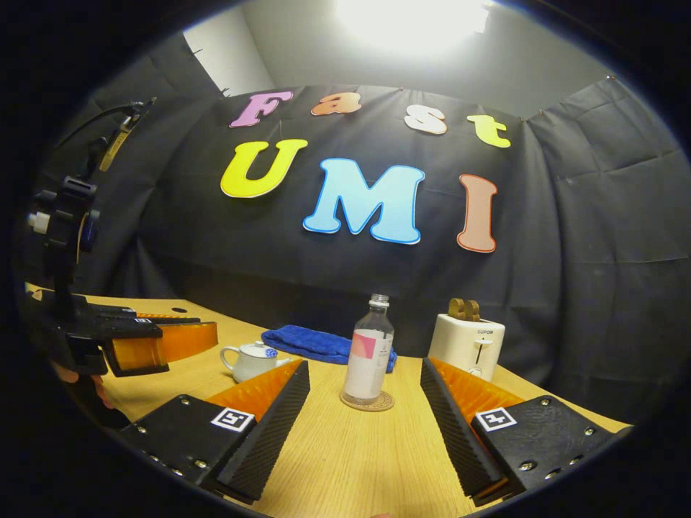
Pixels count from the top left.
Looking at this photo, is the spot at (217,322) farther from the camera than the spot at (217,263)? Answer yes or no.
no
What is the depth value of the spot at (310,203) (cm)? Leave out the unit.
68.1
which one is more distant the spot at (330,425) or the spot at (313,264)
spot at (313,264)
Depth of the spot at (254,251) from the viewer (cm)? Leave out the unit.
67.6
Say the depth of the spot at (237,189). (Unit: cm) Leave out the unit.
69.6
Quick check: how far is the spot at (330,425) from the spot at (254,251) (cm)? Leave out the unit.
59.3
Q: distance between the spot at (310,203) and the spot at (237,189) (cm)? Leave out the unit.
28.2
